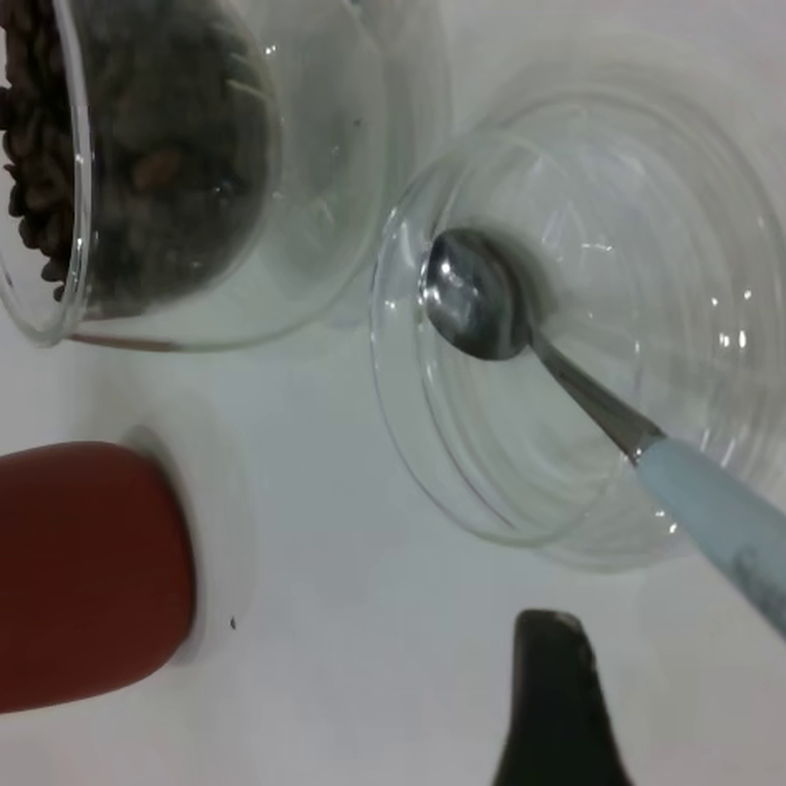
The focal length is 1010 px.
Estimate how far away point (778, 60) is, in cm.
15.6
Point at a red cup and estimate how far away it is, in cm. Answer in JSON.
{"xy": [43, 562], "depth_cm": 33.0}
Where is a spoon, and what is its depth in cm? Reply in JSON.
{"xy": [703, 501], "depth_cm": 12.7}
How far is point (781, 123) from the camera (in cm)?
15.7
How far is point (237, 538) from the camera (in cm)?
33.5
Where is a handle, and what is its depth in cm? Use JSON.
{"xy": [725, 526], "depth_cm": 12.3}
